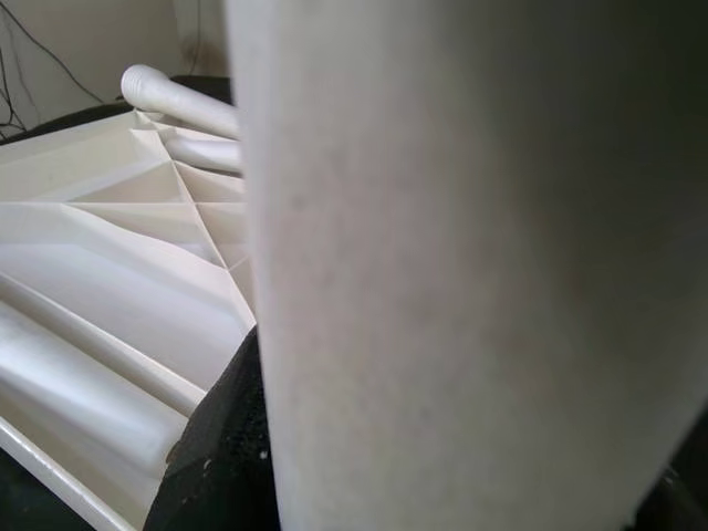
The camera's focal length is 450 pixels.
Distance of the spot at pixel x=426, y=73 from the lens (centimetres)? 4.5
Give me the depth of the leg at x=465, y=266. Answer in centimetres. 5.0
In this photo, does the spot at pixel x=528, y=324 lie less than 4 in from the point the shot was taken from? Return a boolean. true
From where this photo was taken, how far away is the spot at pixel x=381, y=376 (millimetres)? 55
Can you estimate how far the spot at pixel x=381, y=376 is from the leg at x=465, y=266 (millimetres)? 17
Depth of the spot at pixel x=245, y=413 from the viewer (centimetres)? 6.4
